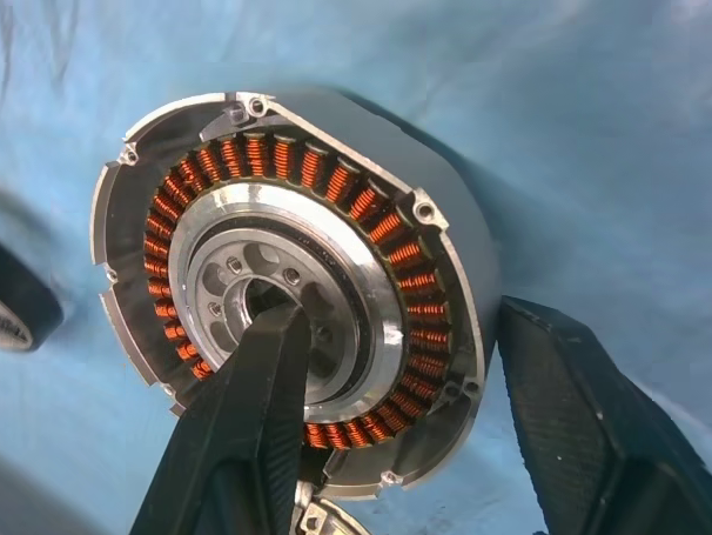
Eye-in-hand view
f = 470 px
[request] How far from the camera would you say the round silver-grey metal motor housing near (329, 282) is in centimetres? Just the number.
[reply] 9.6
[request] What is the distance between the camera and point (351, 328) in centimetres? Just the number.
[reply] 9.9
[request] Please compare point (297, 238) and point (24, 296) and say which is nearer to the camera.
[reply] point (297, 238)
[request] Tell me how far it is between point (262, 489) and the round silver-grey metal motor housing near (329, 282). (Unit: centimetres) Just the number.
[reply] 4.3
